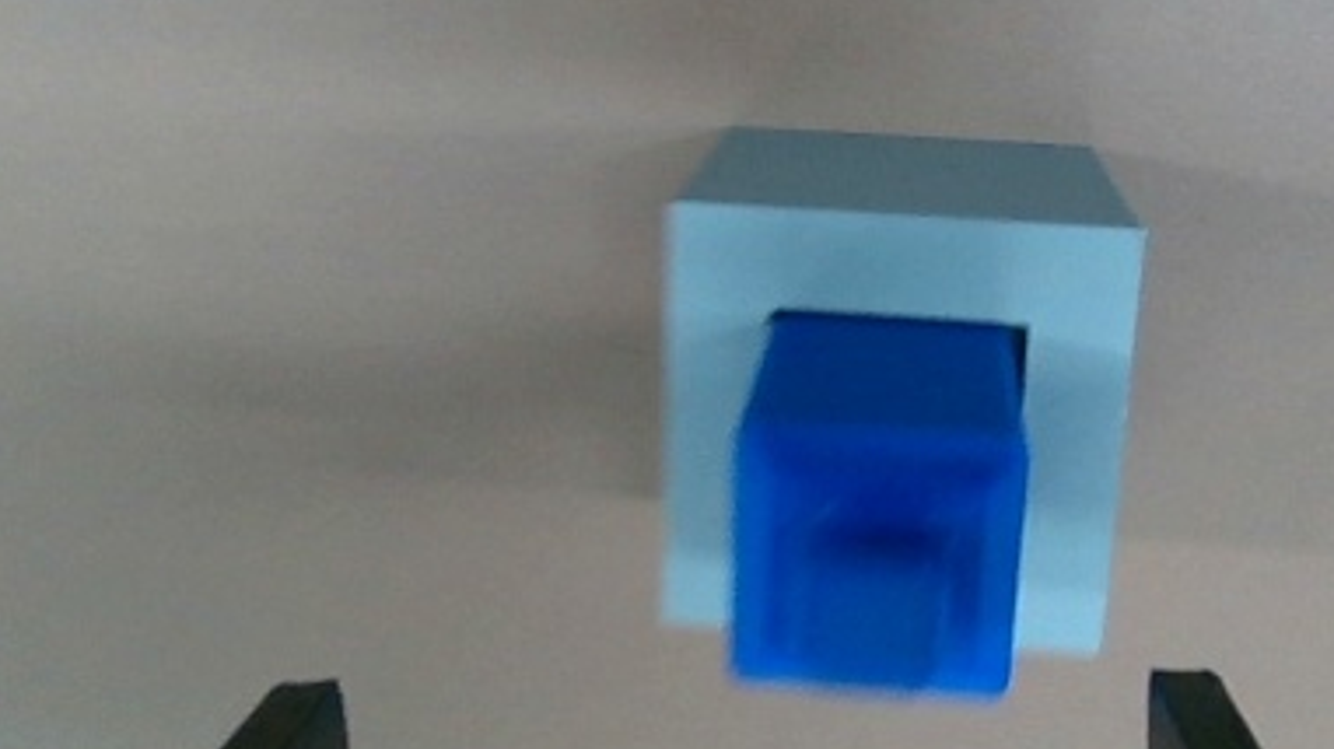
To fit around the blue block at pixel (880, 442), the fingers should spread 1.7 inches.
